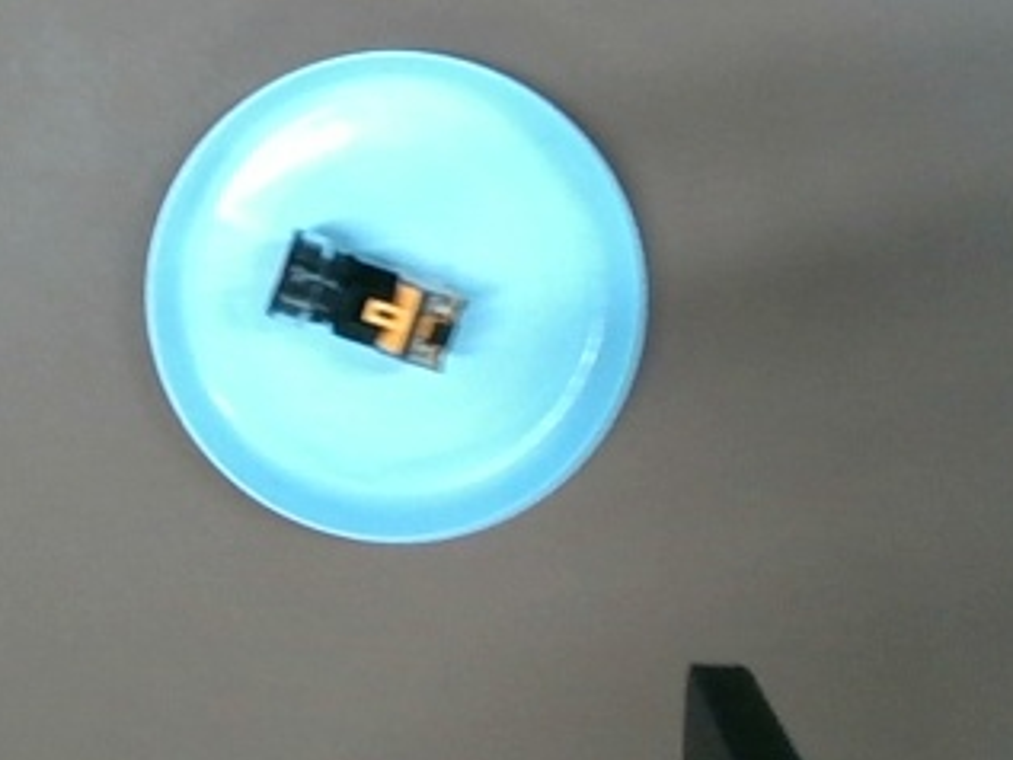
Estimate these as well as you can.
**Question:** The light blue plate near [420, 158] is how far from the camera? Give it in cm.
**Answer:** 46.7 cm

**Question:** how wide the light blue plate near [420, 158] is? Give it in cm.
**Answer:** 18.6 cm

